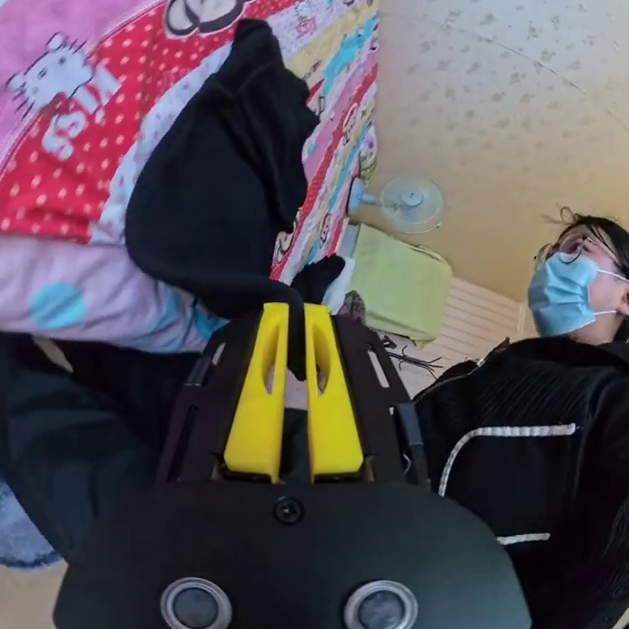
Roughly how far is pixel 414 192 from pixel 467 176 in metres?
0.540

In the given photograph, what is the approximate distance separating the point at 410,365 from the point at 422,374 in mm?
196

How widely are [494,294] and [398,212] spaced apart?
7.470 ft

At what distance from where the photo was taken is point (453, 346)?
2.880m

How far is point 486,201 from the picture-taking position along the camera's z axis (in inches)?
67.94

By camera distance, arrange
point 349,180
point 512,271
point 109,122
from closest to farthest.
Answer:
point 109,122, point 349,180, point 512,271

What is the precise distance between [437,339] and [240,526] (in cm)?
324.2

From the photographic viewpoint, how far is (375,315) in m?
2.640

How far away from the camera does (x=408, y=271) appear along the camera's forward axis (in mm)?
2690

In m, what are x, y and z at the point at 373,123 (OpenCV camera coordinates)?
(0.427, -1.307, 1.460)

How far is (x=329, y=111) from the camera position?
752mm

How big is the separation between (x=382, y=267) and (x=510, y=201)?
1422 millimetres

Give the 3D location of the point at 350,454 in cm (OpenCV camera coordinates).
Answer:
(1.0, 3.9, 6.5)

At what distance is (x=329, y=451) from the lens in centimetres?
6.5

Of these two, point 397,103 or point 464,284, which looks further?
point 464,284

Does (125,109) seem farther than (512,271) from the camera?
No

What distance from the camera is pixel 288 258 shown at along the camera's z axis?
2.908 ft

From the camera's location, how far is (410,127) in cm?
139.5

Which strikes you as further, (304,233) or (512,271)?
(512,271)

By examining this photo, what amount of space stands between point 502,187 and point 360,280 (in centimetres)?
159.9

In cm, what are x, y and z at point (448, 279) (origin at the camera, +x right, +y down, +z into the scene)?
(154.1, -38.9, 273.0)

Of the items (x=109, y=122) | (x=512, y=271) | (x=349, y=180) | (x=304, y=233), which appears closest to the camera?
(x=109, y=122)

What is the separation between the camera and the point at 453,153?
4.757ft
